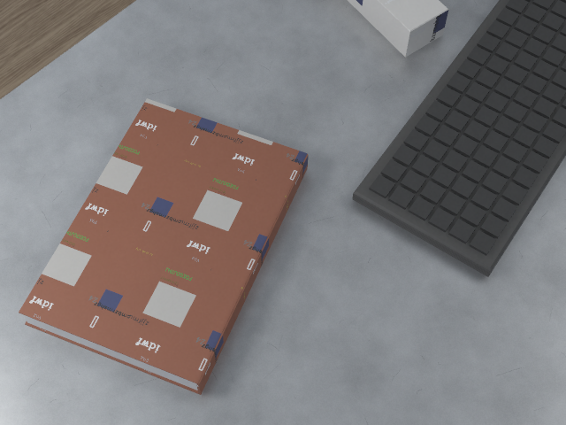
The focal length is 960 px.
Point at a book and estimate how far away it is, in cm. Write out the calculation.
Position in the image: (167, 244)
Endpoints: (107, 357), (217, 123)
Span in pixels = √((217 - 107)² + (357 - 123)²) = 259 px
Real span ≈ 22.1 cm
Depth = focal length · real span / span in pixels = 960 · 22.1 / 259 = 81.9 cm
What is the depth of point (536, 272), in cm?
78.5
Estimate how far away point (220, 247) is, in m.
0.77
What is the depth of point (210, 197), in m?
0.79
